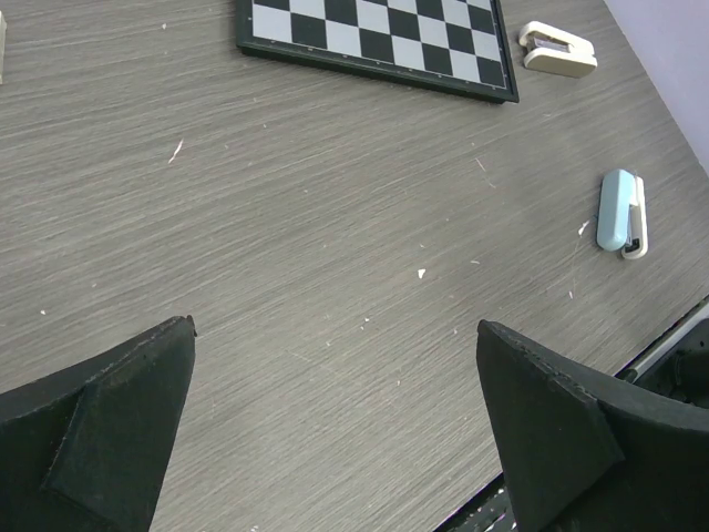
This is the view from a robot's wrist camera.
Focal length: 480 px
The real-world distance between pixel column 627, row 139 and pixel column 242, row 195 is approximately 20.6 inches.
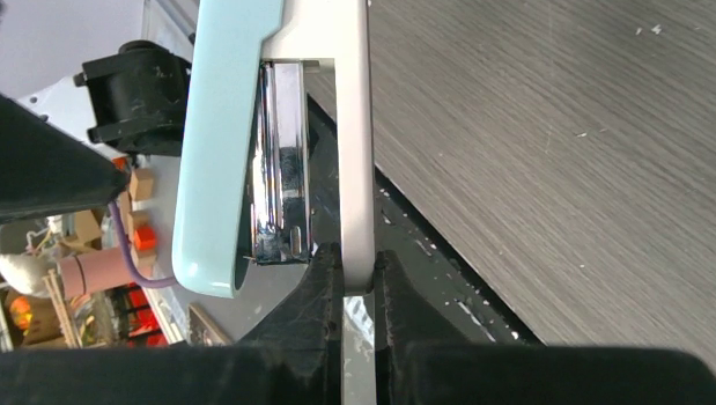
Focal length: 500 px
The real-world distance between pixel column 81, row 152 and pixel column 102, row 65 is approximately 10.3 inches.
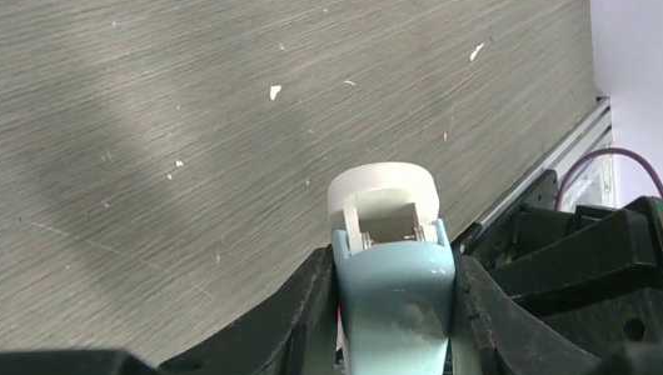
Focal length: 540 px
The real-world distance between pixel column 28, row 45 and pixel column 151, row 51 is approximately 2.1 inches.
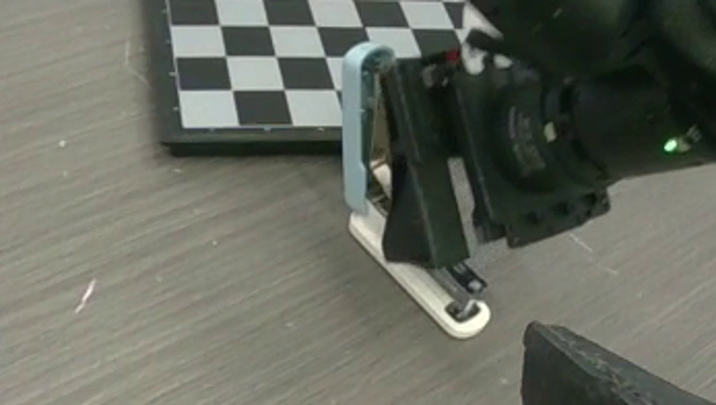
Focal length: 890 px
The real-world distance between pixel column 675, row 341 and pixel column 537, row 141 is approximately 8.5 inches.
